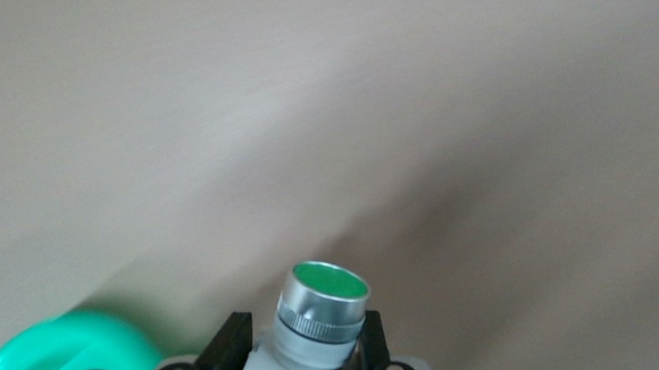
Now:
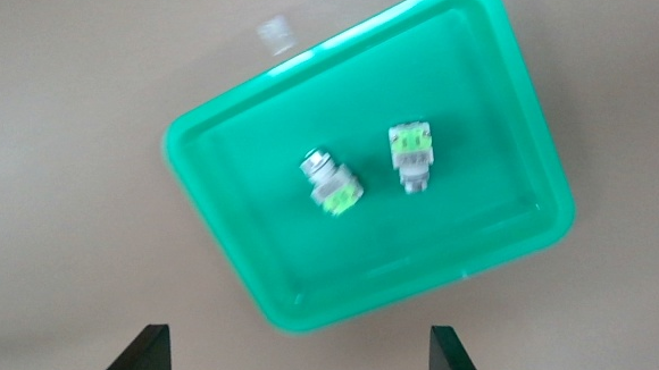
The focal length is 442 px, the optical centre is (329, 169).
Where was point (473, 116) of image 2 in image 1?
out of view
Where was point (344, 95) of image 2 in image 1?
out of view
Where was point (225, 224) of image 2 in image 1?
out of view
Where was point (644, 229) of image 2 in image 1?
out of view
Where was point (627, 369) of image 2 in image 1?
out of view
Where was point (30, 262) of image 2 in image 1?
out of view
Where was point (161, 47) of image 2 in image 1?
out of view
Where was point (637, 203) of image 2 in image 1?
out of view
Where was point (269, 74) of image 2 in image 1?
out of view
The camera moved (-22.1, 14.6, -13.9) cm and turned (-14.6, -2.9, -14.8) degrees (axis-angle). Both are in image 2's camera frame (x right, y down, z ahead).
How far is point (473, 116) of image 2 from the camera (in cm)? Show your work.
In image 1: out of view, so can't triangulate
Estimated depth ≈ 41.1 cm
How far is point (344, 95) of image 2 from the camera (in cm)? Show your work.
In image 1: out of view, so can't triangulate
Estimated depth ≈ 41.5 cm
